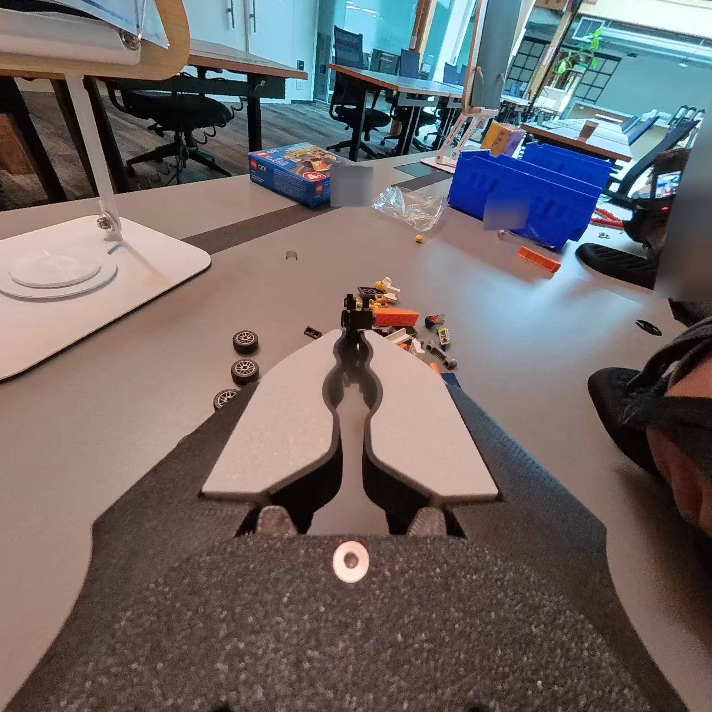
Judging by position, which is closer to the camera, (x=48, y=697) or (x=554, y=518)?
(x=48, y=697)

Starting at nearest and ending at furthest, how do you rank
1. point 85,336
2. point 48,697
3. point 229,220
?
point 48,697, point 85,336, point 229,220

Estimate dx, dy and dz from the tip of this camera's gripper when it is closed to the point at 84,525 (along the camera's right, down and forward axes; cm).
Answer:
(-14.1, 9.8, 1.3)

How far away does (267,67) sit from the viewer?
153.7 cm

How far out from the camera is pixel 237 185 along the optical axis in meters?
0.51

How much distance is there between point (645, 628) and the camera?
173mm

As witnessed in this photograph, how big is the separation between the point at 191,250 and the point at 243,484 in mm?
355

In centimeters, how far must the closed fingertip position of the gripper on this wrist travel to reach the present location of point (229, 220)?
37.3

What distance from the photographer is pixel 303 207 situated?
50.3 cm

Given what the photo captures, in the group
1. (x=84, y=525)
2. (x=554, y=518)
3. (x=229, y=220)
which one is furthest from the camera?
(x=229, y=220)

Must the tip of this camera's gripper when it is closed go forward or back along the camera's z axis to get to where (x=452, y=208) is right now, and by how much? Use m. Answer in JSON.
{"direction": "forward", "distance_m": 0.551}

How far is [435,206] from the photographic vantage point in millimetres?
565

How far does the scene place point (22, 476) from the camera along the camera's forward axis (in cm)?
16.6

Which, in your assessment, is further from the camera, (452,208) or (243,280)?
(452,208)

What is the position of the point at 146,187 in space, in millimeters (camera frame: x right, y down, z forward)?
(-1368, -1099, 1948)

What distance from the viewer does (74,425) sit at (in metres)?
0.19

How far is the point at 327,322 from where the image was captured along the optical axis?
308mm

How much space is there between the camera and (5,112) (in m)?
1.00

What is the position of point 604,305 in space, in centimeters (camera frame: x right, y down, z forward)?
(38.1, -7.7, 45.8)

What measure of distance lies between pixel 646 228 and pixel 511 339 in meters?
0.52

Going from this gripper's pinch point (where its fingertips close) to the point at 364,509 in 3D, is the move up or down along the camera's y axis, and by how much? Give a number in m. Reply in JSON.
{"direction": "down", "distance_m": 0.106}

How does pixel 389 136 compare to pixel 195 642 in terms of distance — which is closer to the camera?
pixel 195 642

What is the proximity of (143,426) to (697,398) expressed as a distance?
34.0 cm

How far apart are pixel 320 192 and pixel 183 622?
55.5cm

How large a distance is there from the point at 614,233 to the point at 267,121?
459.6 cm

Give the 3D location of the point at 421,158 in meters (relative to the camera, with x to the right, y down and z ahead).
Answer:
(0.222, -0.673, 1.018)
